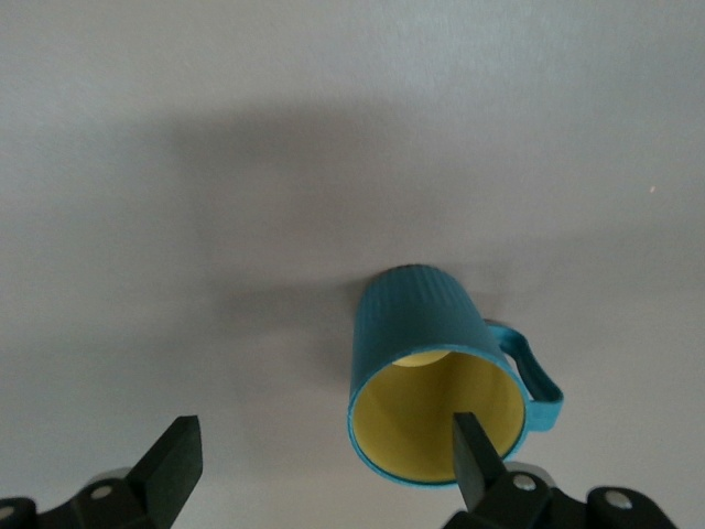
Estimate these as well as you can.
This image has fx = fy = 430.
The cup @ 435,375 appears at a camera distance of 272 mm.
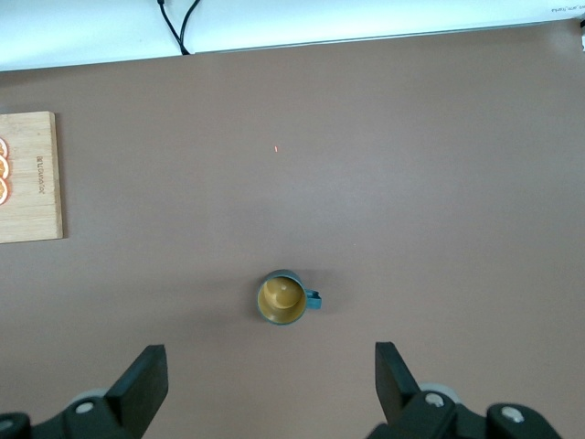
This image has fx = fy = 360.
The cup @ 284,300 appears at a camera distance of 654 mm.
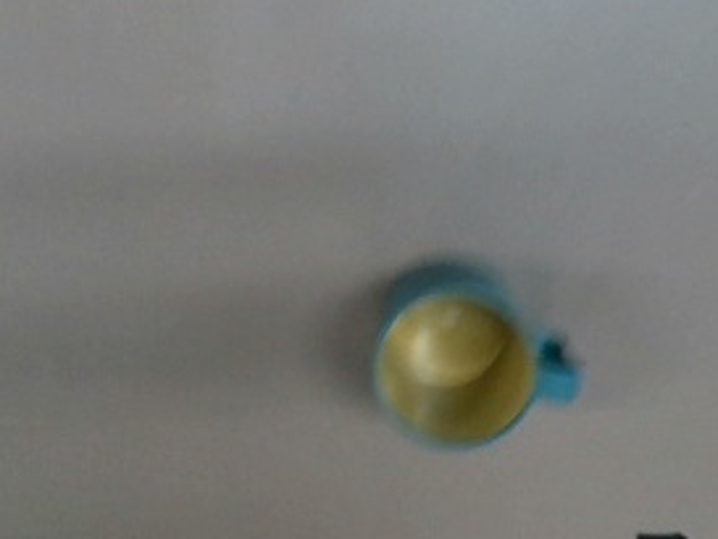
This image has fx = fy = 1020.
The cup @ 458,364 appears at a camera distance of 595 mm.
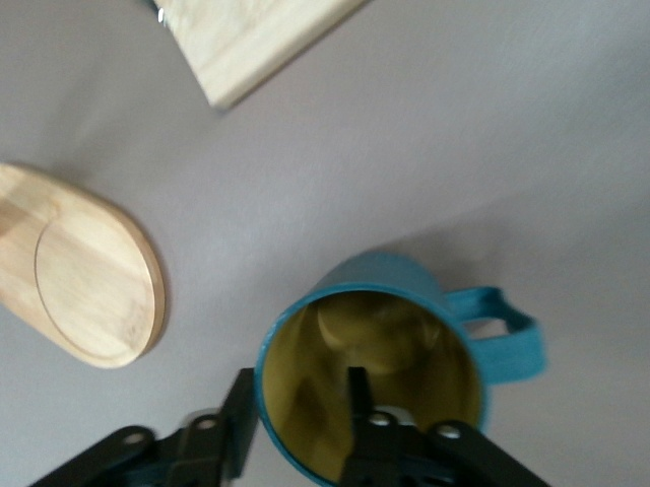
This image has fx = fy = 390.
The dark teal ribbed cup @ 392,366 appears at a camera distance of 223 mm.
